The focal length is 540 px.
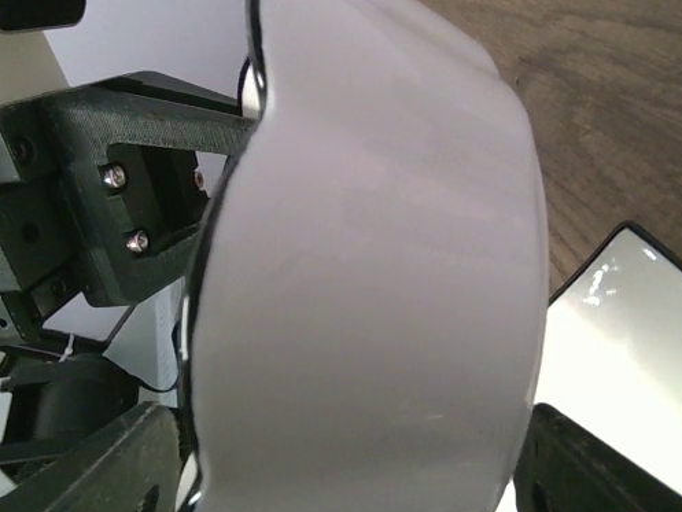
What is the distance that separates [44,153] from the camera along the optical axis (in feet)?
0.487

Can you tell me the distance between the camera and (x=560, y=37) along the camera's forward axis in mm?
300

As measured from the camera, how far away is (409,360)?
2.46 inches

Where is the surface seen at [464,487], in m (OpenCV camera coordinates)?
(0.016, 0.031, 0.072)

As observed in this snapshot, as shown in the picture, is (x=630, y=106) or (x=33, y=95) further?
(x=630, y=106)

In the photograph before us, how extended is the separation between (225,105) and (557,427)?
13.1 centimetres

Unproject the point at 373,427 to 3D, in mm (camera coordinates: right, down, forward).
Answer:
(4, 20, 63)

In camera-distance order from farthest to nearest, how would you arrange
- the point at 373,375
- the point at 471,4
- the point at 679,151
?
the point at 471,4, the point at 679,151, the point at 373,375

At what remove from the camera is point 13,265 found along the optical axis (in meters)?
0.145

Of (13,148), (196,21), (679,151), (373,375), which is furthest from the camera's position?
(196,21)

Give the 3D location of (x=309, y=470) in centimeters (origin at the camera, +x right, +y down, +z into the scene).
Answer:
(-0.4, 2.4, 6.1)

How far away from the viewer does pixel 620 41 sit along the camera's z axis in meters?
0.268

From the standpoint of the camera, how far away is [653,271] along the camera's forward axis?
197 millimetres

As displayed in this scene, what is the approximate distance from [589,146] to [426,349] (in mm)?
240

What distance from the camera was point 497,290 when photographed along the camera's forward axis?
68 millimetres

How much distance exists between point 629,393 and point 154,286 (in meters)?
0.179

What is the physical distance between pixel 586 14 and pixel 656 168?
0.110 m

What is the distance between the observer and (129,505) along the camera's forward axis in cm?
7.7

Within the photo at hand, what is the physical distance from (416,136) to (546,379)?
192 millimetres

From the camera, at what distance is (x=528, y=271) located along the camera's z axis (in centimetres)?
7.0

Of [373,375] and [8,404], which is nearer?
[373,375]

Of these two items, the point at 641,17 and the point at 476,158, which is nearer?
the point at 476,158

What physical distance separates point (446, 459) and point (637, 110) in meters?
0.241
